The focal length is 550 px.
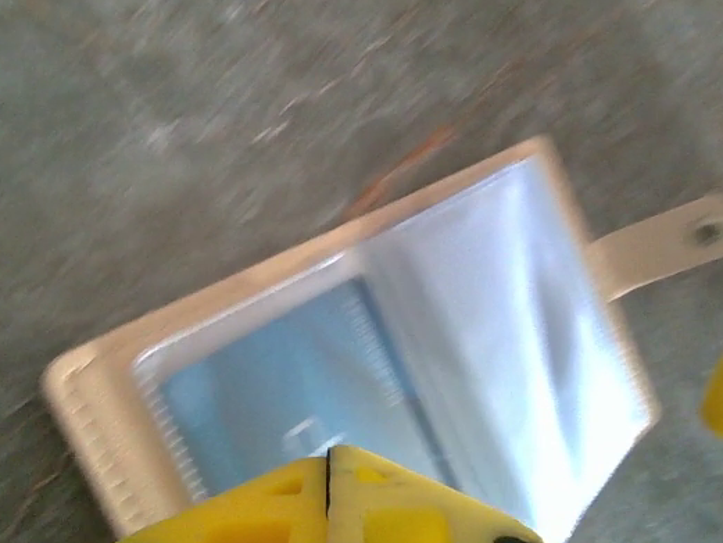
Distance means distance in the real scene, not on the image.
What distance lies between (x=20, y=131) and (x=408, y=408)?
0.10 metres

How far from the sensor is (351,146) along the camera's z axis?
0.477ft

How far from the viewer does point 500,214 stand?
16.3 cm

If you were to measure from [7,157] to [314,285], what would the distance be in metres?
0.07

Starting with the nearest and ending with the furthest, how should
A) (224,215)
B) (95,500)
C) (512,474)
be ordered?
1. (95,500)
2. (224,215)
3. (512,474)

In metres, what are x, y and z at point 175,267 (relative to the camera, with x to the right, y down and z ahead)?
(-0.039, -0.001, 0.113)

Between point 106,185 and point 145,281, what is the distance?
0.02 metres

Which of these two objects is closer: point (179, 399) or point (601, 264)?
point (179, 399)

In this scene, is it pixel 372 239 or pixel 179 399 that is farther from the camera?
pixel 372 239

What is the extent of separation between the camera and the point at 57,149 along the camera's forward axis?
4.08 inches

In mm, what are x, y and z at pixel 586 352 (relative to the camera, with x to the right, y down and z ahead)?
(67, 24, 167)

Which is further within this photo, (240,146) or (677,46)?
(677,46)

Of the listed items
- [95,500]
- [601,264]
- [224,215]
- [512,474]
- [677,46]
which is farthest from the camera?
[677,46]

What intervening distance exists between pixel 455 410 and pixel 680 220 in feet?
0.41

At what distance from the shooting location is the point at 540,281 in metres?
0.17

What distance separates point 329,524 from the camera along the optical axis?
6.6cm

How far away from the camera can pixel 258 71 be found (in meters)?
0.13

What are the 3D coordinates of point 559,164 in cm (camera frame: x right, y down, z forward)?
(7.0, -3.8, 19.6)

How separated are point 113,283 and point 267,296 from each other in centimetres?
3.1

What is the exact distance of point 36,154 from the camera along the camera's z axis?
101mm

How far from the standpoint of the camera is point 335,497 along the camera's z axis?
0.238ft

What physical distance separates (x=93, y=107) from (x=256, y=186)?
38 mm

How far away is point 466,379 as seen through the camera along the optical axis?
5.60 inches
